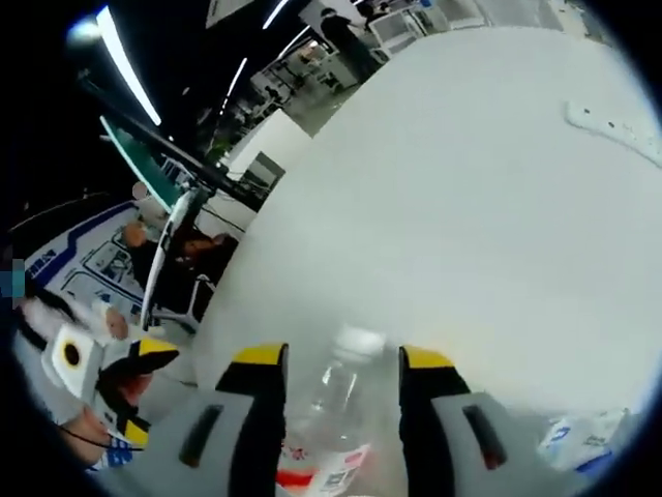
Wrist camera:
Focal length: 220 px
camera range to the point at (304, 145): 171 cm
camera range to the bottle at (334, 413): 13 cm
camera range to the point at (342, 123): 36 cm
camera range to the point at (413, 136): 22 cm
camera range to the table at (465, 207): 14 cm
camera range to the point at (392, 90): 31 cm
